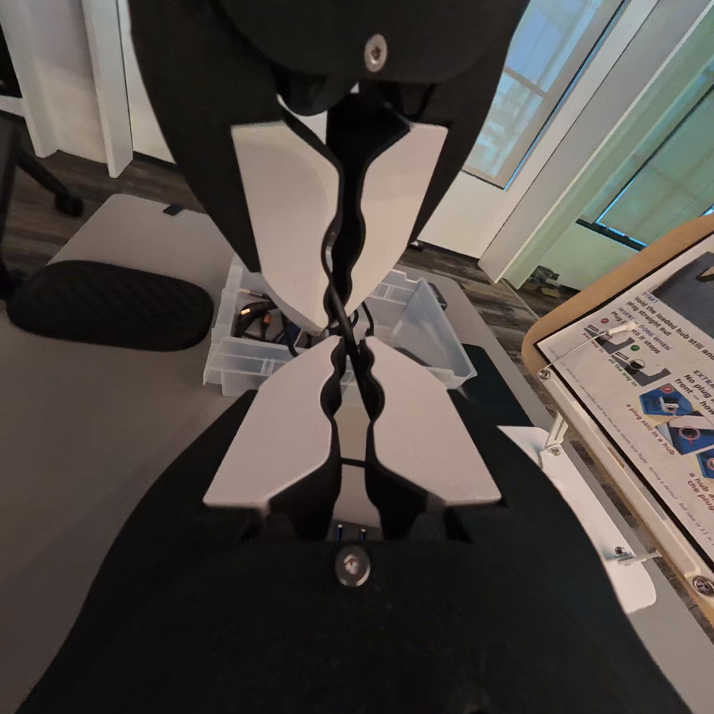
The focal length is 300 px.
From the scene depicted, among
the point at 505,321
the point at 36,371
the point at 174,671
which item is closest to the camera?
the point at 174,671

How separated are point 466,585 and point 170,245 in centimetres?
57.7

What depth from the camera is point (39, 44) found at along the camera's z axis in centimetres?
161.1

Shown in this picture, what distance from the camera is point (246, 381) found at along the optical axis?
318 millimetres

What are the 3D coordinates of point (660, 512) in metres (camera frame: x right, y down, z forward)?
(0.242, 0.124, 0.239)

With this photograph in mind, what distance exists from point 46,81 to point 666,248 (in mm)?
2906

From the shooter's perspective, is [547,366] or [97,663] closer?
[97,663]

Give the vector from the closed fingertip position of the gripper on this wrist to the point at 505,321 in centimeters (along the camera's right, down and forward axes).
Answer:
(130.5, -30.5, 248.3)

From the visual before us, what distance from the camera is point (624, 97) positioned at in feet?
7.558

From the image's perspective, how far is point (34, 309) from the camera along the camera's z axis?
30.3cm

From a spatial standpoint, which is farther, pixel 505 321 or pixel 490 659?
pixel 505 321

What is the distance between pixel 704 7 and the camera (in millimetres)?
1936

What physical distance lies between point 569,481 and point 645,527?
0.657ft

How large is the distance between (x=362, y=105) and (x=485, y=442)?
0.104 meters

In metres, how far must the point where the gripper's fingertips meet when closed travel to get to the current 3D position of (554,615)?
0.115

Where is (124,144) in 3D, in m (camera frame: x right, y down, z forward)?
(-1.574, -1.433, 2.024)

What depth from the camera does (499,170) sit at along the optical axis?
9.483 ft

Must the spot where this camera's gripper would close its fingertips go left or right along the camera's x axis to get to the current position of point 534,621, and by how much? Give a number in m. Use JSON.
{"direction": "right", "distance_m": 0.028}

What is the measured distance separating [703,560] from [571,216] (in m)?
3.600

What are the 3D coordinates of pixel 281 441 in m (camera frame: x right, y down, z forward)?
(-0.020, 0.022, 0.078)

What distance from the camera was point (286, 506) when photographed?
0.066m

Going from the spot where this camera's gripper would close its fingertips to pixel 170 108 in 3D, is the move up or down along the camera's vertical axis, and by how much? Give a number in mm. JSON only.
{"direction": "up", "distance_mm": 43}

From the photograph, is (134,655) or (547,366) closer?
(134,655)

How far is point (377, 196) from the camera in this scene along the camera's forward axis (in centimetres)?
9.6

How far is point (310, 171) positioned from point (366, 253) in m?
0.037

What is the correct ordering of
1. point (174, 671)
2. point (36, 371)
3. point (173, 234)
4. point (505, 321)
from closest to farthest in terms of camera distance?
point (174, 671) < point (36, 371) < point (173, 234) < point (505, 321)

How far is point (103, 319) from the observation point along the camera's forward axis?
0.325 meters
